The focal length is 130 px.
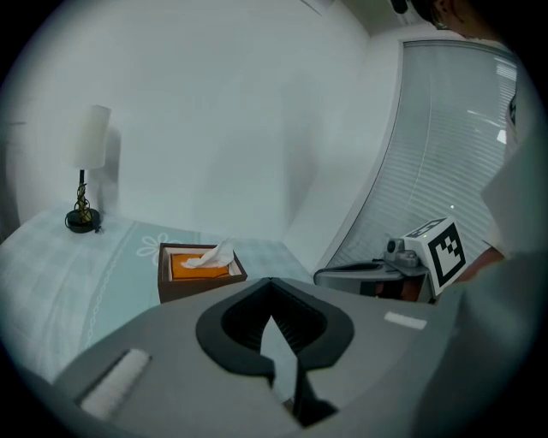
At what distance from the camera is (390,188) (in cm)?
39.0

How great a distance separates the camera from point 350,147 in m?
0.533

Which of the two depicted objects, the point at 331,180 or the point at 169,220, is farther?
the point at 331,180

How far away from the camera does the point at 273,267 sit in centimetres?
53.3

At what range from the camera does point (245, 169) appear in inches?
20.07

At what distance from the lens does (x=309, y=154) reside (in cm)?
61.3

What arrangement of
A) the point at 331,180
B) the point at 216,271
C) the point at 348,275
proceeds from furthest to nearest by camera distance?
the point at 331,180
the point at 216,271
the point at 348,275

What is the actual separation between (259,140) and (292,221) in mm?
472

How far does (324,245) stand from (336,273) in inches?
18.47

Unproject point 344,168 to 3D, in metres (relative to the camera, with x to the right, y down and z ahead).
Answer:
(0.340, -0.242, 0.550)

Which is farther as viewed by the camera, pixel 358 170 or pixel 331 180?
pixel 331 180

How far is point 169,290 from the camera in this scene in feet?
0.659

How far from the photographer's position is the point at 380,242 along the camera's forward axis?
39.2 cm

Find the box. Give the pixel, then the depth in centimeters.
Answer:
(199, 272), 25.3 centimeters

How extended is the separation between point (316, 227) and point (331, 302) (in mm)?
594

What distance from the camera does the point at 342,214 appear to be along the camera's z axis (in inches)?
20.90

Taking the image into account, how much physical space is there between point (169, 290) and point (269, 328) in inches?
10.09

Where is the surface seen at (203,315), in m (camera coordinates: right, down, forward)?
(-0.035, 0.048, 0.050)
